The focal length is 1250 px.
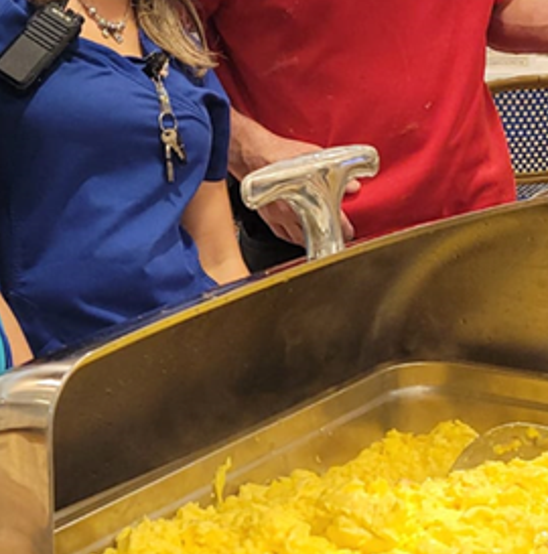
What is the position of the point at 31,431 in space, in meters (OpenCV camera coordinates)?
(-0.16, 0.10, 0.82)

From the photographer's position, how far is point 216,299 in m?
1.08

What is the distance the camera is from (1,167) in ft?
5.01

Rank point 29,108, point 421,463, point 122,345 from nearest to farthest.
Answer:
point 122,345
point 421,463
point 29,108

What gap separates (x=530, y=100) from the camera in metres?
3.60

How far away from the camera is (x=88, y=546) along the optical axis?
3.55 ft

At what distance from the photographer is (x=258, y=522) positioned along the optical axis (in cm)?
112

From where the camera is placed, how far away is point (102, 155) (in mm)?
1539

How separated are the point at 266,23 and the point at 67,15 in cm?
49

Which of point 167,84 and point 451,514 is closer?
point 451,514

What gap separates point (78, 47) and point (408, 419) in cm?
61

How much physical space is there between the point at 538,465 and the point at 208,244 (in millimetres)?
681

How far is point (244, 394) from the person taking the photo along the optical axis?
126 cm

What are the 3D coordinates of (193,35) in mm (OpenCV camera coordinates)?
(-112, -340, 1740)

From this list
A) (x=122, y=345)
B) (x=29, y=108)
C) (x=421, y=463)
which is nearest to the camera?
(x=122, y=345)

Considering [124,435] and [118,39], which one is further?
[118,39]

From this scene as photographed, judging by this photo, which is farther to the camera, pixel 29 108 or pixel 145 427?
pixel 29 108

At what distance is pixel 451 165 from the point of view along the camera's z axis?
79.8 inches

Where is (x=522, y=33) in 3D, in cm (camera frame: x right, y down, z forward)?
(44, -43, 221)

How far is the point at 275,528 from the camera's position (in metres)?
1.10

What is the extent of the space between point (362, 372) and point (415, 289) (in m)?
0.11

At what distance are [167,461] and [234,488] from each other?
0.07 meters

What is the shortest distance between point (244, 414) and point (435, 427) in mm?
224
